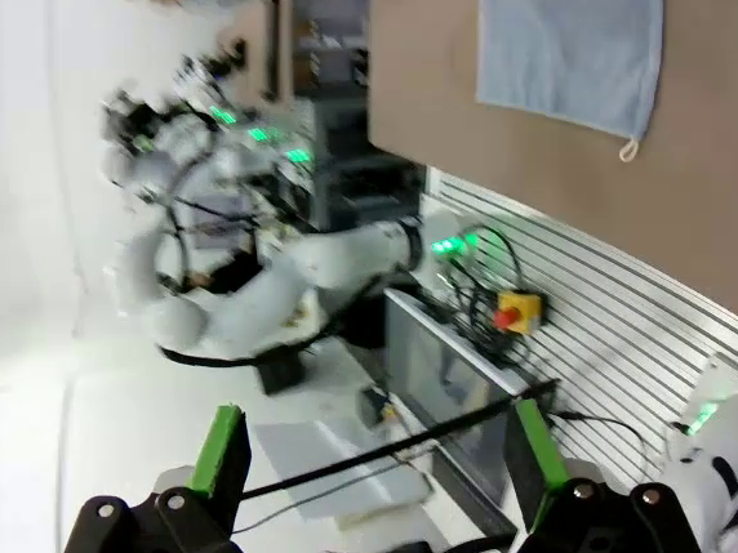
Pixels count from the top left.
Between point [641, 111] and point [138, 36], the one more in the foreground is point [641, 111].
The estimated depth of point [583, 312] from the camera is 0.79 m.
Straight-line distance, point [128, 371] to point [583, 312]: 3.74 m.
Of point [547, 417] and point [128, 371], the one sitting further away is point [128, 371].
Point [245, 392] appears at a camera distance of 3.45 m.
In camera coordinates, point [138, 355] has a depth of 3.75 m.
